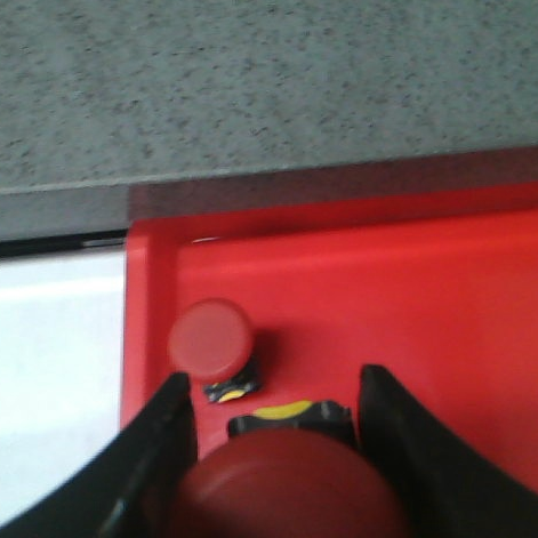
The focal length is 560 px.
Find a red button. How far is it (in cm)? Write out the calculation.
Pixel: (210, 338)
Endpoints: (177, 320), (247, 358)
Size in pixels = sqrt((247 - 177)^2 + (358 - 320)^2) = 80 px
Actual size ≈ 3.6 cm
Depth = focal length * actual size / size in pixels = 560 * 3.6 / 80 = 25.2 cm
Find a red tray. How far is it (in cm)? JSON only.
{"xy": [495, 296], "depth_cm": 32.9}
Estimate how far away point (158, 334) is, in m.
0.314
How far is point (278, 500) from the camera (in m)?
0.080
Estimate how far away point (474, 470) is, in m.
0.076
